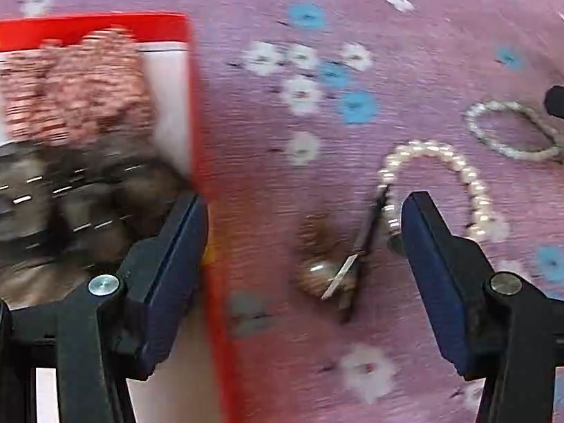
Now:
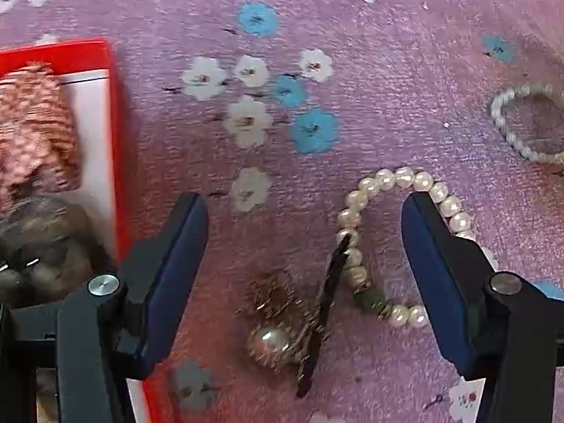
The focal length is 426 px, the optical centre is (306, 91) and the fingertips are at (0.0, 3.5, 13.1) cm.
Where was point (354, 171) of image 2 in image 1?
[389, 140]
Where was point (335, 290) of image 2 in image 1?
[374, 235]
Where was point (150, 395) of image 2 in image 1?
[210, 320]
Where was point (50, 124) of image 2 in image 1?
[134, 76]
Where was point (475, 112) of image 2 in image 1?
[489, 105]
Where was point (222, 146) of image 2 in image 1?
[280, 113]
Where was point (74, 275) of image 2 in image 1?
[165, 187]
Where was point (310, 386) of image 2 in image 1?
[352, 316]
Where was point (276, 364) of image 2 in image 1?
[323, 294]
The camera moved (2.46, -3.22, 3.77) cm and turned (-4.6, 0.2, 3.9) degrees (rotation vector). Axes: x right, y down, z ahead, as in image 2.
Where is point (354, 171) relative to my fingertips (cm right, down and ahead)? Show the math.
In image 1: (389, 140)
Lens distortion: small
Without the rotation = (389, 140) rotated by (4.6, -0.2, -3.9) degrees = (389, 100)
Parallax in y = 100 − 171 = -71 px
Pixels from centre = 100 − 91 = 9 px
Depth = (focal length × move down − pixels from centre × move ahead) ÷ parallax = (426 × (-3.22) − 9 × 3.77) ÷ (-71) = (-1371.72 − 33.93) ÷ (-71) = -1405.65 ÷ (-71) = 19.8 cm
Right of the camera = (x − centre x) × depth ÷ focal length = (354 − 306) × 19.8 ÷ 426 = 2.2 cm
Down from the camera = (y − centre y) × depth ÷ focal length = (171 − 91) × 19.8 ÷ 426 = 3.7 cm
Offset = (right, down, depth) − fingertips = (2.2, 3.7, 19.8) − (0.0, 3.5, 13.1) = (2.2, 0.2, 6.7) cm
Between the fingers? no
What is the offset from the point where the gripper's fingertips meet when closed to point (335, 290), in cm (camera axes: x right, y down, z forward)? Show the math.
In image 1: (374, 235)
Lens distortion: too large to triangulate
Estimated depth ≈ 16.3 cm
Right of the camera ≈ 1.2 cm
Down from the camera ≈ 8.3 cm
Offset = (right, down, depth) − fingertips = (1.2, 8.3, 16.3) − (0.0, 3.5, 13.1) = (1.2, 4.8, 3.2) cm
Between the fingers? no
